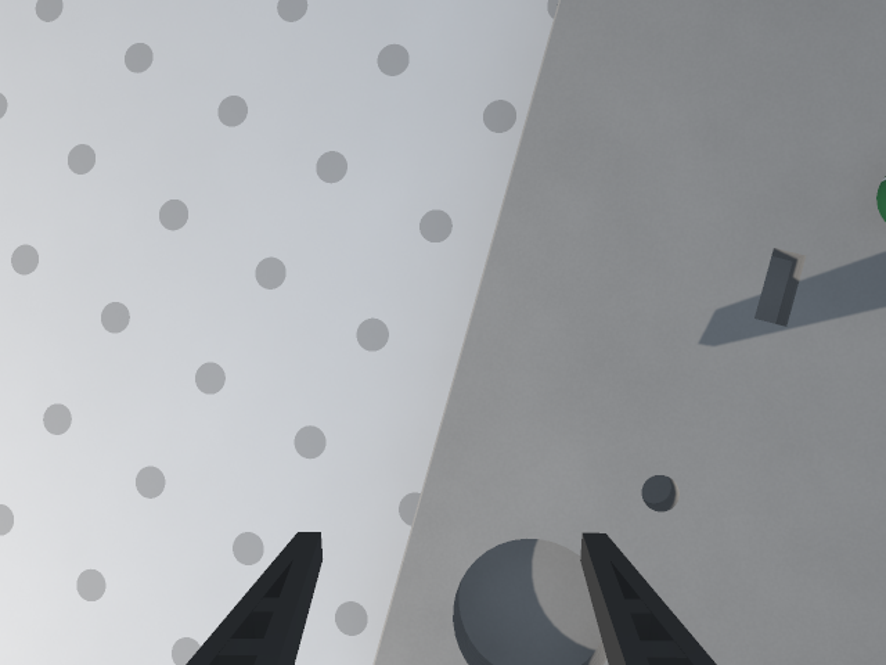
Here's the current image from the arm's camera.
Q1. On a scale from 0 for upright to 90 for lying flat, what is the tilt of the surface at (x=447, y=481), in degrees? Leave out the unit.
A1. 90

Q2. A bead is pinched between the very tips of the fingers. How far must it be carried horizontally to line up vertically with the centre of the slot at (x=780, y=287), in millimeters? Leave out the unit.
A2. 88

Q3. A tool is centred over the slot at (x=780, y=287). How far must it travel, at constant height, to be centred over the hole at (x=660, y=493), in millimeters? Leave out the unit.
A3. 56

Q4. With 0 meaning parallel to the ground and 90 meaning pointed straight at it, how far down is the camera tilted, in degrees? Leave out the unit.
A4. 81

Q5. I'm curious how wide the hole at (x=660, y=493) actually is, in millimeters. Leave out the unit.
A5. 9

